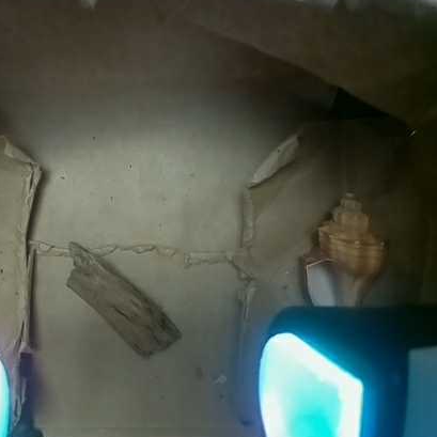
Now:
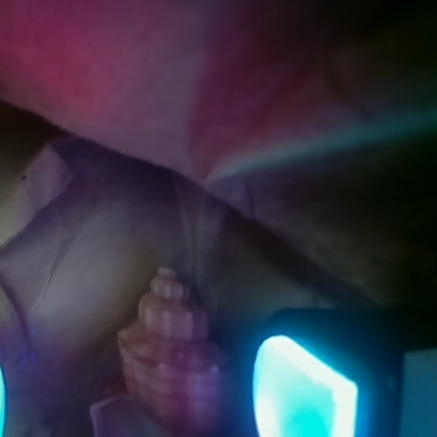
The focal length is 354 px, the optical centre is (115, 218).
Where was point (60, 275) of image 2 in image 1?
[274, 203]
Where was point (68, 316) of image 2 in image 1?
[274, 227]
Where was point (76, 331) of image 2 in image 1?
[277, 236]
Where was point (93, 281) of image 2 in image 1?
[292, 210]
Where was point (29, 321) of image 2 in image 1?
[251, 226]
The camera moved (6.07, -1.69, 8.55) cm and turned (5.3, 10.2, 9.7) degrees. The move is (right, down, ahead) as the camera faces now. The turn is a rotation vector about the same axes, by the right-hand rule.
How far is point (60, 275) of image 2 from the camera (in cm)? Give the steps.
Same point in image 1: (274, 203)
Lens distortion: small
Without the rotation = (274, 203) rotated by (-5.3, -10.2, -9.7) degrees = (201, 216)
Disparity in x = 201 - 60 = 141 px
Pixels from centre = 201 - 115 = 86 px
Depth = (focal length * move right - pixels from centre * move ahead) / disparity = (354 * 6.07 - 86 * 8.55) / 141 = (2148.78 - 735.3) / 141 = 1413.48 / 141 = 10.0 cm
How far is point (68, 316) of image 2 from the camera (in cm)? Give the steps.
Same point in image 1: (274, 227)
Lens distortion: small
Without the rotation = (274, 227) rotated by (-5.3, -10.2, -9.7) degrees = (206, 238)
Disparity in x = 206 - 68 = 138 px
Pixels from centre = 206 - 115 = 91 px
Depth = (focal length * move right - pixels from centre * move ahead) / disparity = (354 * 6.07 - 91 * 8.55) / 138 = (2148.78 - 778.05) / 138 = 1370.73 / 138 = 9.9 cm
